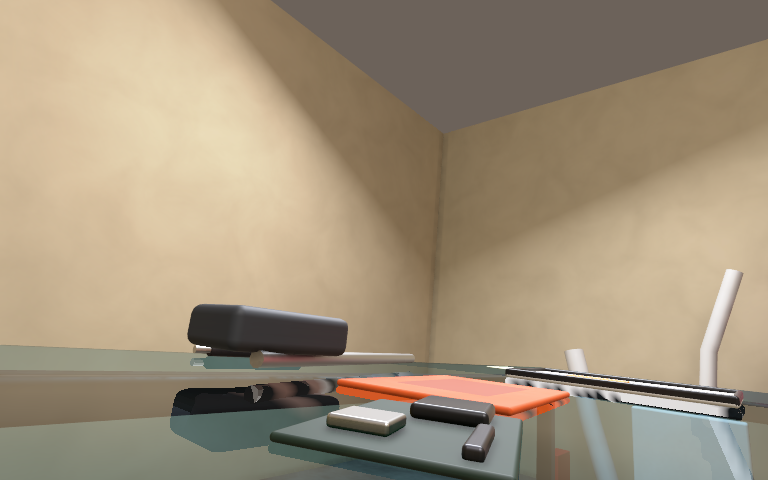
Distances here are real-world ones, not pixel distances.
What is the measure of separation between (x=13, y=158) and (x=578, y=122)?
3.381 metres

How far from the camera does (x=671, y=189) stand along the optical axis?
8.864ft

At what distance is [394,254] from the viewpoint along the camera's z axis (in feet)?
10.972

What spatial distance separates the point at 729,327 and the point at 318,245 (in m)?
2.449

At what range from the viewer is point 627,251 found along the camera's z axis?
9.128 ft

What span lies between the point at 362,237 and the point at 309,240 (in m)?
0.498

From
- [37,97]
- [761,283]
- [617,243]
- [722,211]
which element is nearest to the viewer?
[37,97]

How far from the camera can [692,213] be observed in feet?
8.520

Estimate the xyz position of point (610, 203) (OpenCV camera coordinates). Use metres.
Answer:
(1.580, -0.255, 2.923)

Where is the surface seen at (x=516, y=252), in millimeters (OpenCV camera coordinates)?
(1040, 98, 3290)

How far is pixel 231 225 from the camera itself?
90.41 inches

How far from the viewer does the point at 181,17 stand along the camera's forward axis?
7.153 ft

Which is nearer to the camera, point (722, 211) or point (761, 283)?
point (761, 283)

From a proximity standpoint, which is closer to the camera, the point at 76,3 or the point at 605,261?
the point at 76,3

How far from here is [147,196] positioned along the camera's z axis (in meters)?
1.982

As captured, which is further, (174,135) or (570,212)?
(570,212)

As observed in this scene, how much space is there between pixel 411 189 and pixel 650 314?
1949 millimetres

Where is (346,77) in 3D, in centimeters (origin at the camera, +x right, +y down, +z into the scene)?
(-27.7, -119.9, 309.2)

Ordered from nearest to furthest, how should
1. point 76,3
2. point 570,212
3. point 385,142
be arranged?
point 76,3 < point 570,212 < point 385,142

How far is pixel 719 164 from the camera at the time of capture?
2567 millimetres

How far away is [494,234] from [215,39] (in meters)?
2.411

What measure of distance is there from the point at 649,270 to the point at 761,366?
72.5 centimetres

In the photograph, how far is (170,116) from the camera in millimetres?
2095
